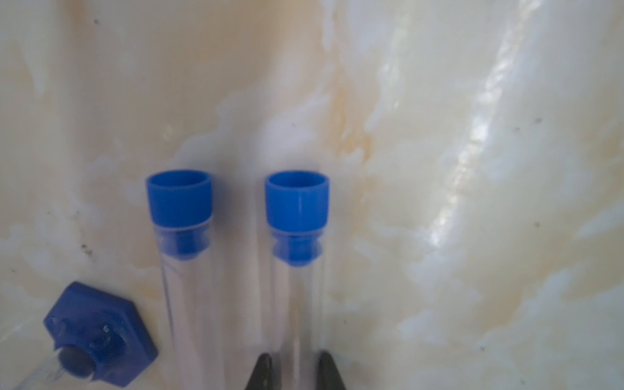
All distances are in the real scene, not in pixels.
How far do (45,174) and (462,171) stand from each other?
119 mm

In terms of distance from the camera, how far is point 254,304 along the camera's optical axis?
3.49 inches

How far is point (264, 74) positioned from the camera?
6.8cm

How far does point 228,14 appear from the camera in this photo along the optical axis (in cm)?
6.5

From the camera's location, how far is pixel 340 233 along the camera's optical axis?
7.8 cm

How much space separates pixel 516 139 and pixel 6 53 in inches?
5.14

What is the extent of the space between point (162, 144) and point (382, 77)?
0.193ft

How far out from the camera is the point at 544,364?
0.279 ft

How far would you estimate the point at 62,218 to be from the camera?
86mm

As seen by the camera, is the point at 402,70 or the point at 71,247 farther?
the point at 71,247

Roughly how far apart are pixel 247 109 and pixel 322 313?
0.198 feet

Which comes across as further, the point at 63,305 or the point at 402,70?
the point at 63,305

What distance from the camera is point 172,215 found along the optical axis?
2.64 inches

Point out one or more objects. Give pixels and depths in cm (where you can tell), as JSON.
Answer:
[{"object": "cap", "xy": [296, 201]}, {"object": "desk", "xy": [512, 219], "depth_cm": 7.3}]

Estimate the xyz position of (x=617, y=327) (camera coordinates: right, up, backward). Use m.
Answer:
(0.081, -0.033, -0.079)

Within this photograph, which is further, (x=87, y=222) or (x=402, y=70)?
(x=87, y=222)

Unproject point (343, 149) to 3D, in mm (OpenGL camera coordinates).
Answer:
(7, 10, -71)

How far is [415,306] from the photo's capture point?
8.3cm
